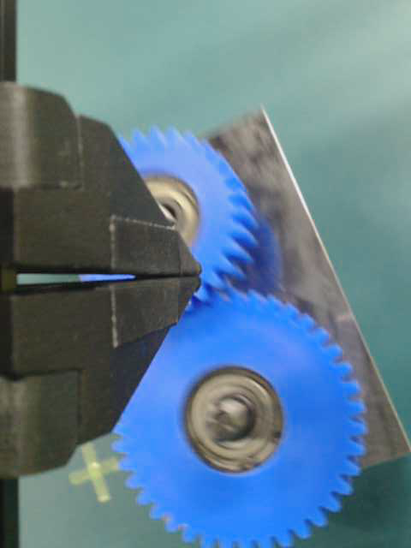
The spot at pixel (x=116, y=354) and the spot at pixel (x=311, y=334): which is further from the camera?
the spot at pixel (x=311, y=334)
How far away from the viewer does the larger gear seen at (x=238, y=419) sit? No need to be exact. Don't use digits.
eighteen centimetres
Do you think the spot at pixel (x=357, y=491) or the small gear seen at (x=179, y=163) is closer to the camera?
the small gear seen at (x=179, y=163)
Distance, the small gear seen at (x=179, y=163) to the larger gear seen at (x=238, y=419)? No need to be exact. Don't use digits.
eight centimetres
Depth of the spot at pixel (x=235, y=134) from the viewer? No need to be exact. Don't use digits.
twenty-three centimetres
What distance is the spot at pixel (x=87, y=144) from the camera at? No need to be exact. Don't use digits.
eight centimetres
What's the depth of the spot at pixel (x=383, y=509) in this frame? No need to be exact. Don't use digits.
twenty-two centimetres
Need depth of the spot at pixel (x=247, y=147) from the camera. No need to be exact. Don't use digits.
twenty-three centimetres
